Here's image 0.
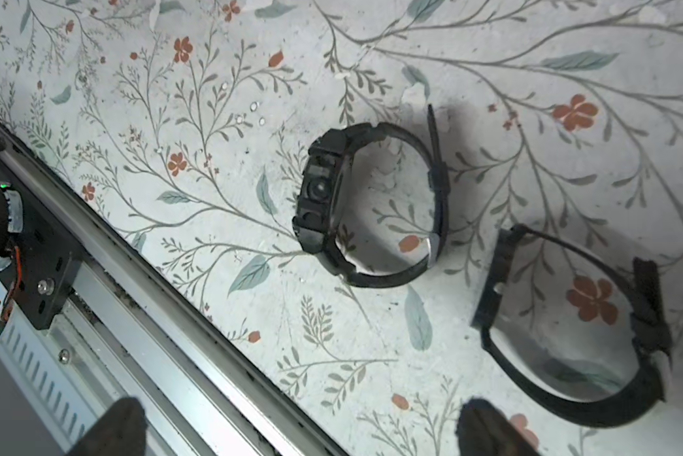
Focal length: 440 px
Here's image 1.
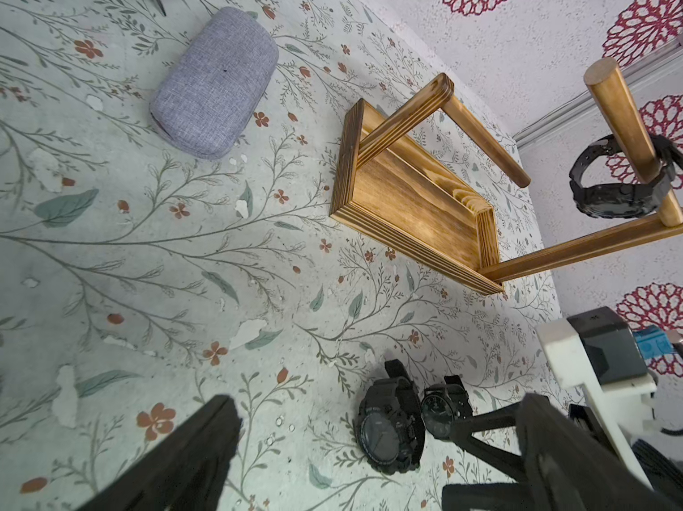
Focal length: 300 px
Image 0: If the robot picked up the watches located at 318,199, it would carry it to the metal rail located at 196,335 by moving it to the left in the frame.
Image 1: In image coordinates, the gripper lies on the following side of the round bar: left.
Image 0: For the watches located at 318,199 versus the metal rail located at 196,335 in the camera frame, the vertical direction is up.
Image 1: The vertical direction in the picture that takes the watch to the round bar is up.
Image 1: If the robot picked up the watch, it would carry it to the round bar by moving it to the right in the frame.
